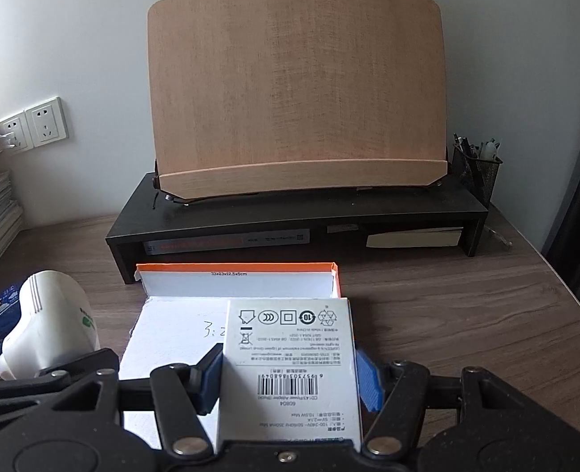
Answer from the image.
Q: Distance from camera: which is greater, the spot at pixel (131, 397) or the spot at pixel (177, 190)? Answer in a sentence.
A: For the spot at pixel (131, 397) versus the spot at pixel (177, 190), the deeper object is the spot at pixel (177, 190).
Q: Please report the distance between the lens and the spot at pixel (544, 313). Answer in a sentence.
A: The depth of the spot at pixel (544, 313) is 33.0cm.
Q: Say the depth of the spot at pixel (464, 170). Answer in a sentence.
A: The z-distance from the camera to the spot at pixel (464, 170) is 53.2cm.
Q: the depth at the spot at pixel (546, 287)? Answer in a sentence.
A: Seen from the camera, the spot at pixel (546, 287) lies at a depth of 36.8cm.
